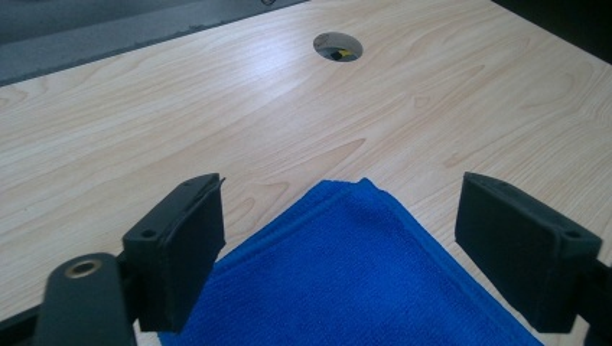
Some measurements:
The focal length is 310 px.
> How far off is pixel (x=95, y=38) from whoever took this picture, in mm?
1161 mm
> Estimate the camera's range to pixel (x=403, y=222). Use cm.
19.0 cm
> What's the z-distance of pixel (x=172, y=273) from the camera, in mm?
66 mm
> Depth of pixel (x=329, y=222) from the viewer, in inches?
7.3 in
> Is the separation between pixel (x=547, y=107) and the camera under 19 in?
yes
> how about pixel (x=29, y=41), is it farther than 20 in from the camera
yes
